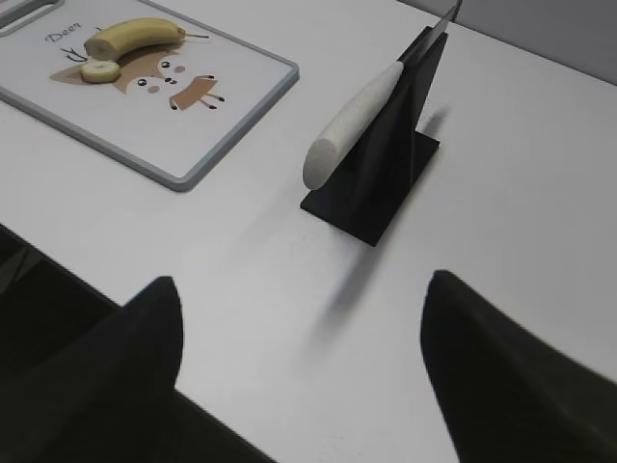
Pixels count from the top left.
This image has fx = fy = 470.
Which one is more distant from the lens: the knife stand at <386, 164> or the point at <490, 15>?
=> The point at <490, 15>.
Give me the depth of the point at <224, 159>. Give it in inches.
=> Around 18.2 inches.
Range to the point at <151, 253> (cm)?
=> Around 39.2 centimetres.
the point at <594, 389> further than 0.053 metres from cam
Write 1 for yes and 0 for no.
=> 1
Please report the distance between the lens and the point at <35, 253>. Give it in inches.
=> Around 15.3 inches.
